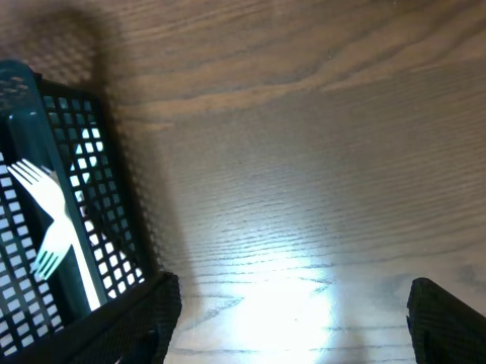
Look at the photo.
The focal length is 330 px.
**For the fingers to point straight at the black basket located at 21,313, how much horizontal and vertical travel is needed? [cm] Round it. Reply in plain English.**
About 25 cm to the left and 17 cm down.

